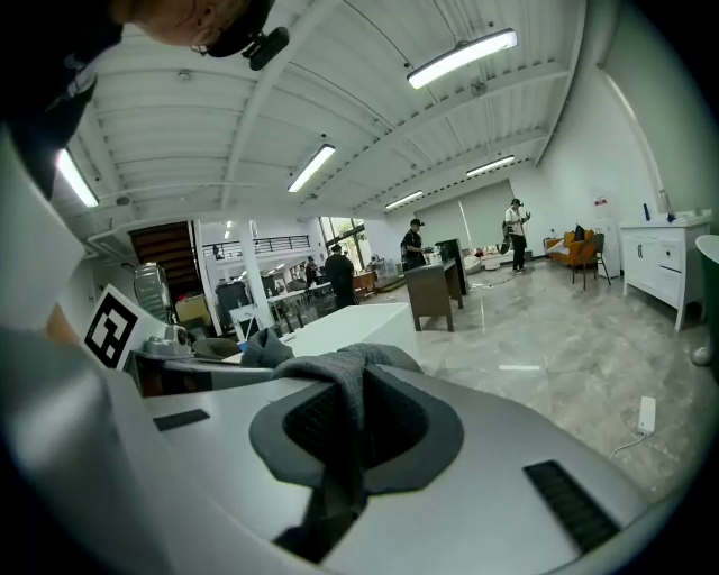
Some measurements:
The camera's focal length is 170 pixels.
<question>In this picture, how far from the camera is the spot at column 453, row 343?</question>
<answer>about 1.473 m</answer>
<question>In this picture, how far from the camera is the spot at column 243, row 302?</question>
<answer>about 3.058 m</answer>
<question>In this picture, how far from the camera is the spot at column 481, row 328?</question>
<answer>about 1.541 m</answer>
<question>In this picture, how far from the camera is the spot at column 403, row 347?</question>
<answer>about 1.118 m</answer>
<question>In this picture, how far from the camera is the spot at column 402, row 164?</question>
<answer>about 3.194 m</answer>
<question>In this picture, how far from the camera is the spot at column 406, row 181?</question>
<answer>about 3.968 m</answer>
